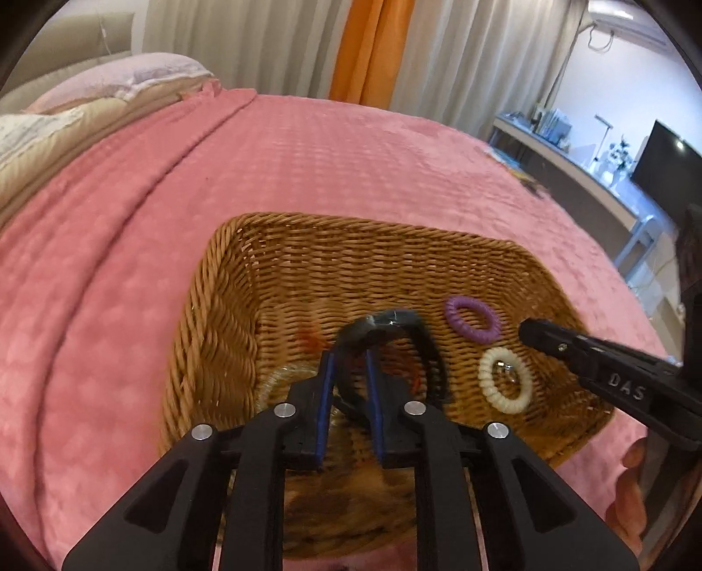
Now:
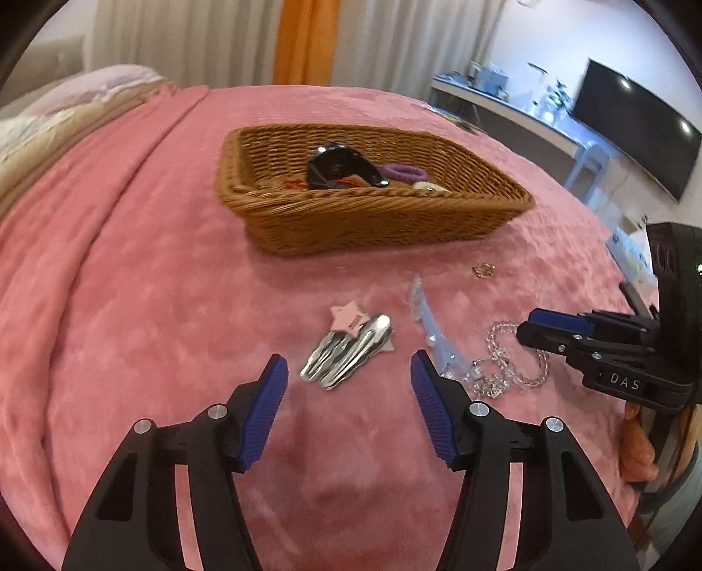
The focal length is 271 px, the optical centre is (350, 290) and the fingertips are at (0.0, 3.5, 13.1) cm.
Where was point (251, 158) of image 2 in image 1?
[252, 269]
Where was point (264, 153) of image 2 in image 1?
[274, 261]
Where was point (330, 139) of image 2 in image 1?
[377, 251]
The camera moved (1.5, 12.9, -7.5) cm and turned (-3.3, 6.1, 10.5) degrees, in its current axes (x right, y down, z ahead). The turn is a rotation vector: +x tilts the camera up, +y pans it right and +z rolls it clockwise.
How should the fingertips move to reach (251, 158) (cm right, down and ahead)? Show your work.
In image 1: (252, 269)
Lens distortion: too large to triangulate
Estimated depth ≈ 24.7 cm
Right of the camera ≈ -10.4 cm
Down from the camera ≈ -13.9 cm
From the fingertips = (right, down, depth) - fingertips = (-10.4, -13.9, 24.7) - (0.0, 3.5, 13.1) = (-10.4, -17.4, 11.6) cm
Would the fingertips close on that exact spot? no
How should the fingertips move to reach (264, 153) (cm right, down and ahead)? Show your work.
In image 1: (274, 261)
Lens distortion: too large to triangulate
Estimated depth ≈ 25.4 cm
Right of the camera ≈ -9.2 cm
Down from the camera ≈ -14.7 cm
From the fingertips = (right, down, depth) - fingertips = (-9.2, -14.7, 25.4) - (0.0, 3.5, 13.1) = (-9.2, -18.2, 12.3) cm
Would the fingertips close on that exact spot? no
